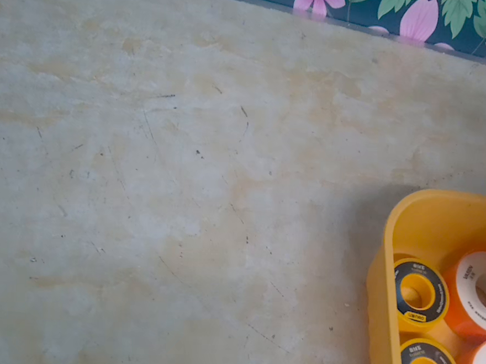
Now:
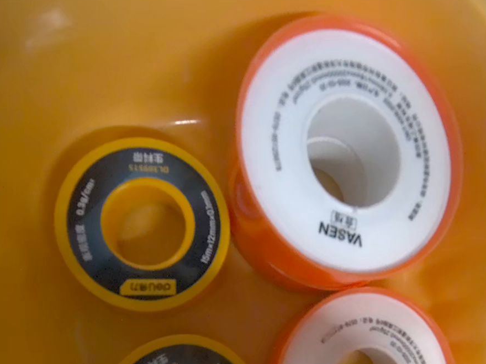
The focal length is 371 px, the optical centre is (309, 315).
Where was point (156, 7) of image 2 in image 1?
[430, 217]
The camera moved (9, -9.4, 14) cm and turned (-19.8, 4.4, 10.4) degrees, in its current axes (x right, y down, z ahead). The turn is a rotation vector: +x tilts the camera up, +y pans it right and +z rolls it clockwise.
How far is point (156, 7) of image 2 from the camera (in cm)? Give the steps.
Match in image 1: (430, 217)
Lens distortion: small, but non-square pixels can throw off triangulation
Depth ≈ 10.1 cm
